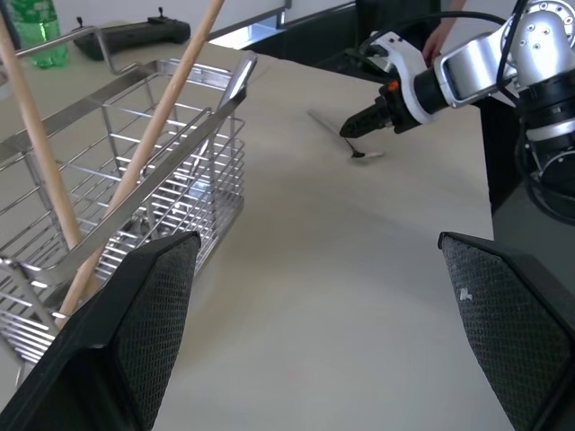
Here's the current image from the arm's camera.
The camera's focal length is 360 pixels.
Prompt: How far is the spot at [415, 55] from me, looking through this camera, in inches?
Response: 15.2 in

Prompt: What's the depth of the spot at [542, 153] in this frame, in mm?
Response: 310 mm

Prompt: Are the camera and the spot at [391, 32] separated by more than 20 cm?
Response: yes

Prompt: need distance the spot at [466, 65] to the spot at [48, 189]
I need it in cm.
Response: 34.9 cm

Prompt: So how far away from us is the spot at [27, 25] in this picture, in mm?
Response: 526 mm

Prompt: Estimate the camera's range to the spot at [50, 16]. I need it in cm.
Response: 54.0 cm

